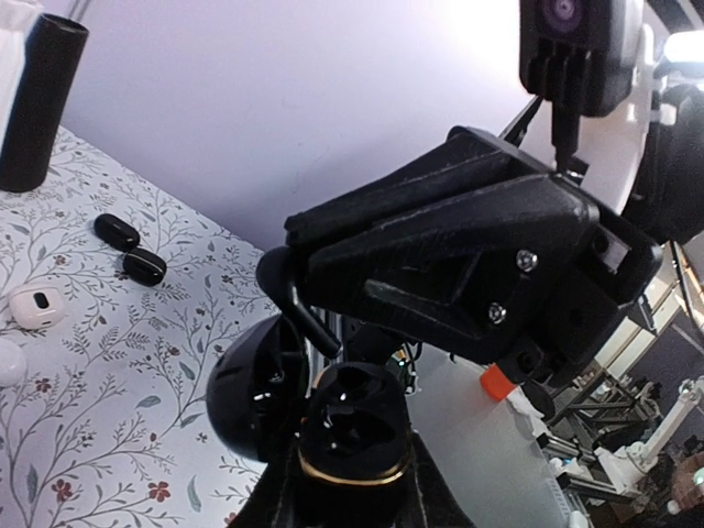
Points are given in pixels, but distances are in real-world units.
From point (125, 276), how far is point (332, 215)? Answer: Approximately 37.8 cm.
Need to know the nearer one: point (400, 429) or point (429, 416). Answer: Point (400, 429).
point (370, 245) vs point (572, 466), which is further away Answer: Point (572, 466).
